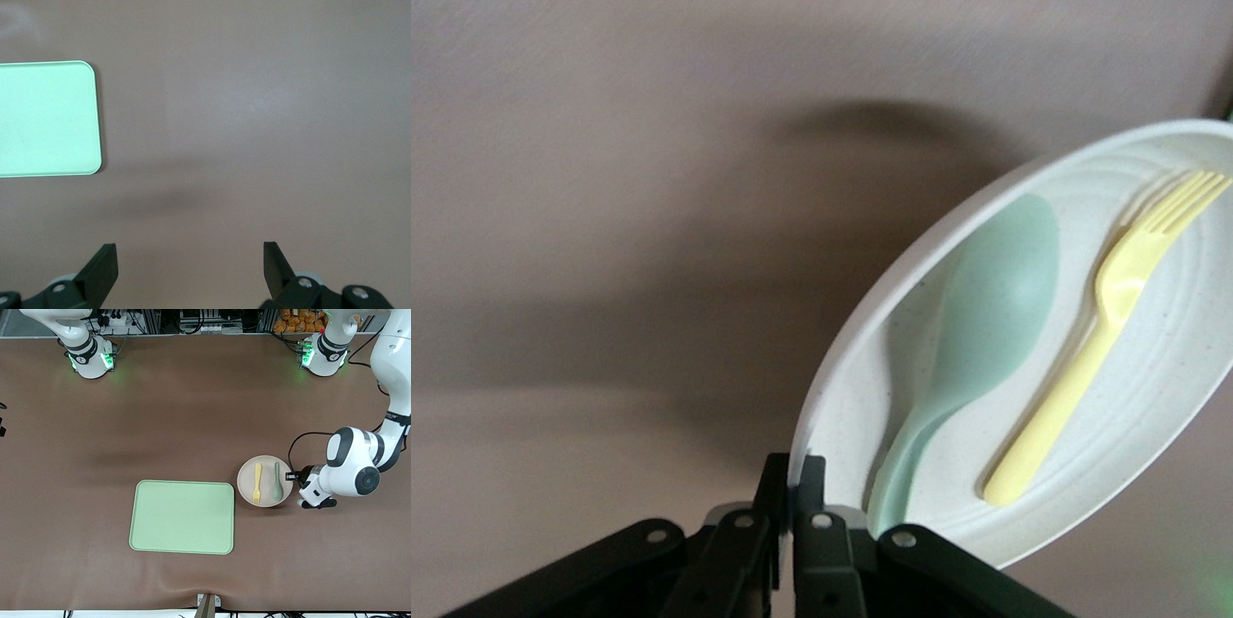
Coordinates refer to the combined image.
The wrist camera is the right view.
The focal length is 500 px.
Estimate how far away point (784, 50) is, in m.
0.170
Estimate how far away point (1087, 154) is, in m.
0.119
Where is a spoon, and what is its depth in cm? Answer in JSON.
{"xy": [976, 322], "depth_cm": 15.3}
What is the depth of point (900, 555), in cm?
10.6
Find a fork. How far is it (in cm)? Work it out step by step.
Location: (1091, 360)
Opposite edges: (983, 495), (1198, 174)
Size in pixels = √((1198 - 983)² + (495 - 174)²) = 386 px
Real size ≈ 14.2 cm
Depth = focal length × real size / size in pixels = 500 × 14.2 / 386 = 18.4 cm
